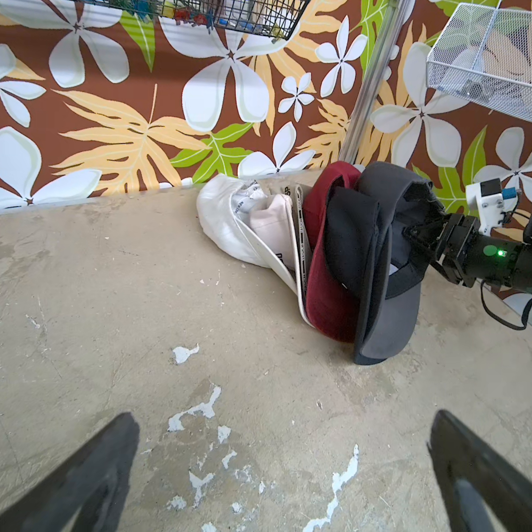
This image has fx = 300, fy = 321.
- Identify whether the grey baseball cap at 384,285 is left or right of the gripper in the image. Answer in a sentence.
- Aligning the TCP with the grey baseball cap at 384,285 requires a shift to the right.
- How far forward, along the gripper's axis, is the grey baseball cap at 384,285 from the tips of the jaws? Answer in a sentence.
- The axial distance from the jaws to the grey baseball cap at 384,285 is 8.0 in.
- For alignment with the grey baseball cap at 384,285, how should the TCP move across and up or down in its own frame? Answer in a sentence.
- Aligning the claw with the grey baseball cap at 384,285 in gripper coordinates takes 4.0 in right and 2.8 in down.
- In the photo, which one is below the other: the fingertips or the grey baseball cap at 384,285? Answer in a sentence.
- In the photo, the fingertips are below the grey baseball cap at 384,285.
